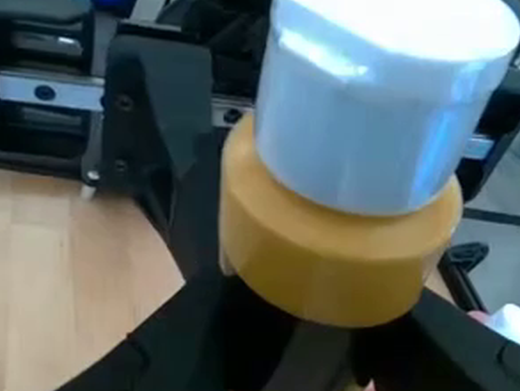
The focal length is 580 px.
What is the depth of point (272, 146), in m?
0.071
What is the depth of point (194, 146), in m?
0.154
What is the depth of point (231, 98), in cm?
19.5
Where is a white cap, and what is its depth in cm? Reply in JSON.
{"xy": [396, 38], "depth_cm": 5.9}
